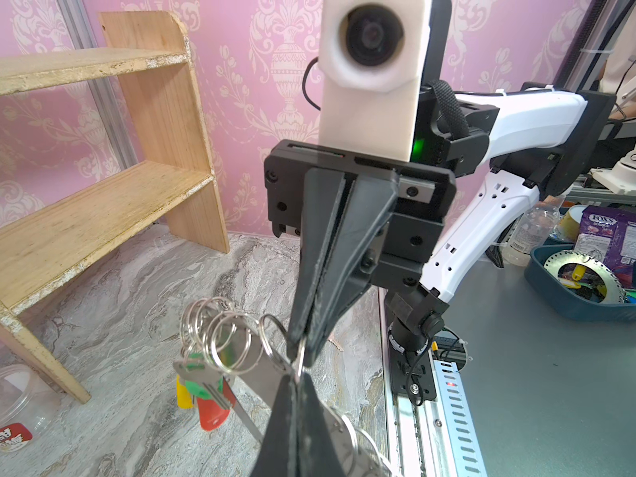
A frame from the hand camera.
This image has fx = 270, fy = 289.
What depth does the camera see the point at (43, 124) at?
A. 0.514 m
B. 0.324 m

A.

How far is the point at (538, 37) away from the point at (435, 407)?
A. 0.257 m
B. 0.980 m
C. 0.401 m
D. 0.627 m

D.

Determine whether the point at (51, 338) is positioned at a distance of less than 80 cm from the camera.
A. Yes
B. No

A.

